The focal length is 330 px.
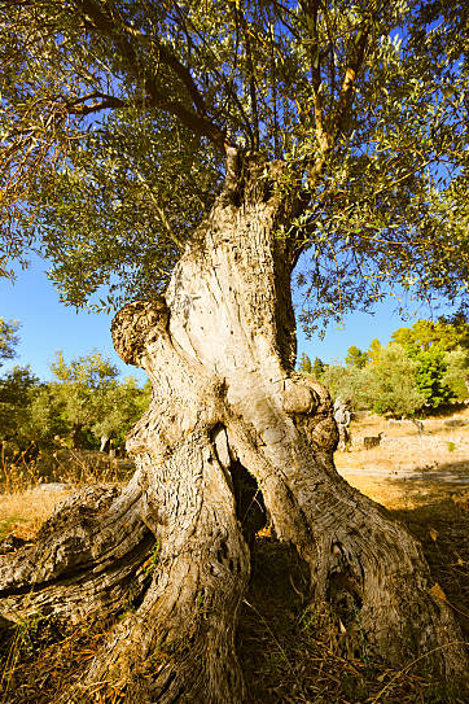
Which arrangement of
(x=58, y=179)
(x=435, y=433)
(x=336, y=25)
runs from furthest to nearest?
(x=435, y=433), (x=58, y=179), (x=336, y=25)

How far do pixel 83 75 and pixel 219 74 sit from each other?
2.41 metres

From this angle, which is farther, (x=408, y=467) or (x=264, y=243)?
(x=408, y=467)

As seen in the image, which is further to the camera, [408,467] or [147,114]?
[408,467]

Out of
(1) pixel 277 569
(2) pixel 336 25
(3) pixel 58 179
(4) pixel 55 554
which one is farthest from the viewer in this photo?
(3) pixel 58 179

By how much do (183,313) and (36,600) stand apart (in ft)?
11.2

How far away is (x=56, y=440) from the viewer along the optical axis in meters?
5.02

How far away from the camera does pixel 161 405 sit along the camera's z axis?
4044 mm

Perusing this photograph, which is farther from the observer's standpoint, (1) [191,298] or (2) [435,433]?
(2) [435,433]

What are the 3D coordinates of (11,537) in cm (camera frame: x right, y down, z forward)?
(-230, 191, 334)

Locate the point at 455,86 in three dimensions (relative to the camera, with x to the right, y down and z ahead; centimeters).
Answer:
(344, -413, 513)

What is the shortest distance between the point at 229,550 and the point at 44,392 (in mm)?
27121

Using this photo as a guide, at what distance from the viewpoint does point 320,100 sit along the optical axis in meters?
4.58

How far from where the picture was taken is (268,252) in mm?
4724

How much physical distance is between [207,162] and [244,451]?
595cm

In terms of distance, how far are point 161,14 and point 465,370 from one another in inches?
1372

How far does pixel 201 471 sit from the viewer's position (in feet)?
11.4

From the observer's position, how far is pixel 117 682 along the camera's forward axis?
2.02 metres

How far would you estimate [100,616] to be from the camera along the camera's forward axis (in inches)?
115

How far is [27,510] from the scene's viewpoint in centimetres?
587

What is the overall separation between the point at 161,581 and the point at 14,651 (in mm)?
1165

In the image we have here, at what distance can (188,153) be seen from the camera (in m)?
6.25

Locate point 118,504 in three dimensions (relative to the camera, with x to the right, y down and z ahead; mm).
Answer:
(-1284, 1700, 3587)
